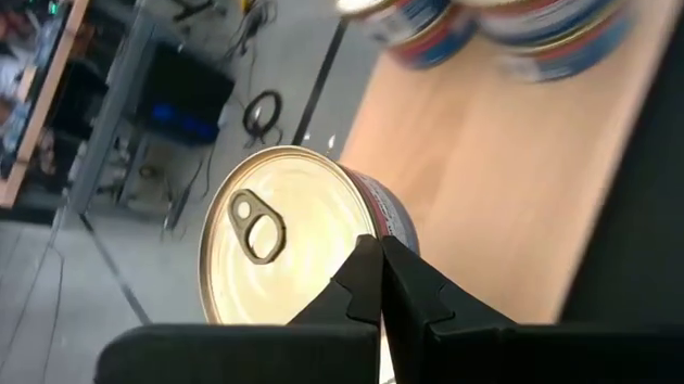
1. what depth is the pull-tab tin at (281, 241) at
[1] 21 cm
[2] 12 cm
[2]
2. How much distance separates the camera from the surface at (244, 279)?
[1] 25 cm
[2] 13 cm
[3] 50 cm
[2]
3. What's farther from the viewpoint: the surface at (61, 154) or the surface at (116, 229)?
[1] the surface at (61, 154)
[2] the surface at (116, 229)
[2]
